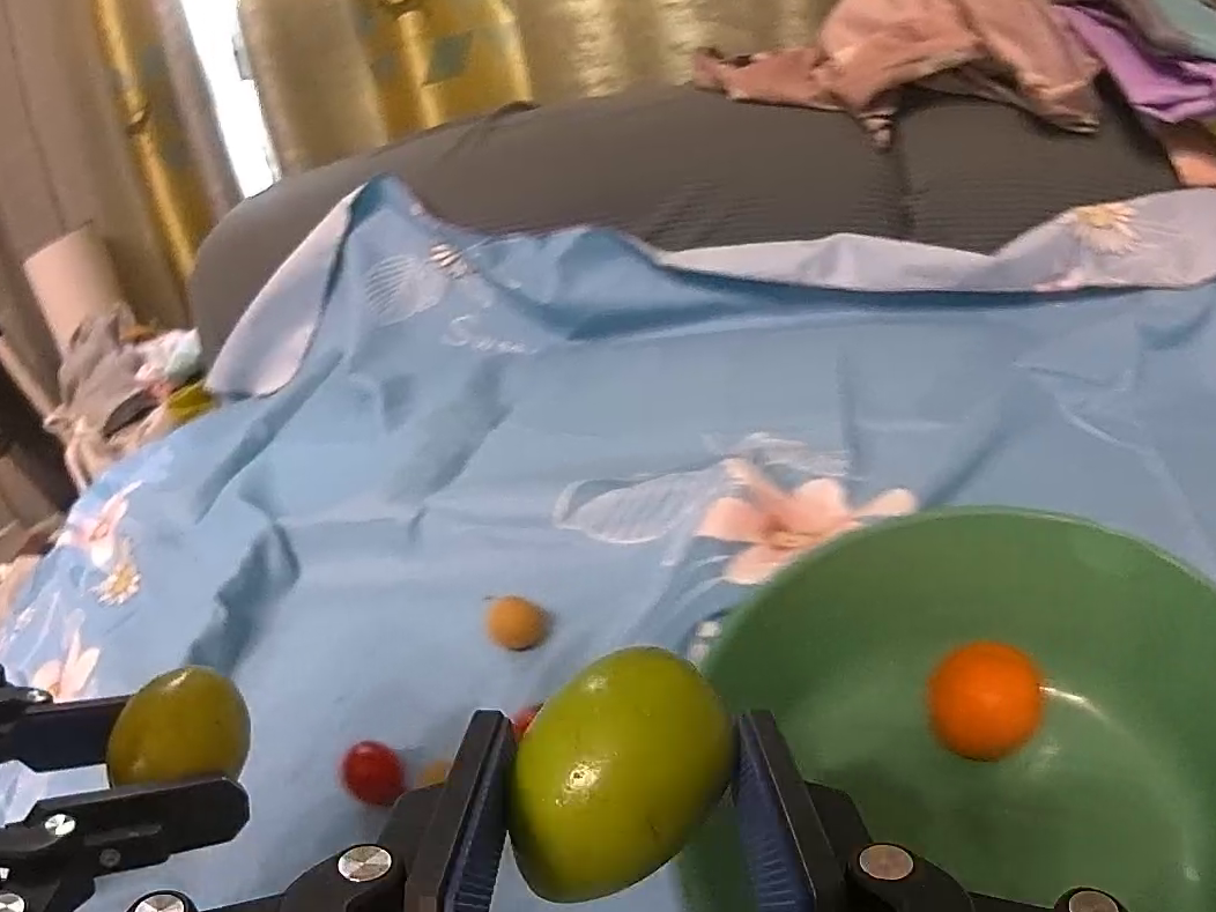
If a box is put right beside the orange fruit at 985,704 on its left-hand side in the picture, is it horizontally closer to the green fruit at 618,766 than the orange fruit at 985,704 is?
A) yes B) no
=> A
Scanning the image left to right, which of the green fruit at 618,766 or the orange fruit at 985,704 would the arm reach last?
A) the green fruit B) the orange fruit
=> B
Say someone nudges the green bowl at 1171,783 straight away from the middle of the picture. Would it slide right or left?
A) left B) right
=> B
Towing the green fruit at 618,766 and the orange fruit at 985,704 away from the lens together, is the orange fruit at 985,704 the trailing one?
A) no B) yes
=> A
Where should a highlight box go to cover the green bowl at 1171,783, right or left?
A) left B) right
=> B
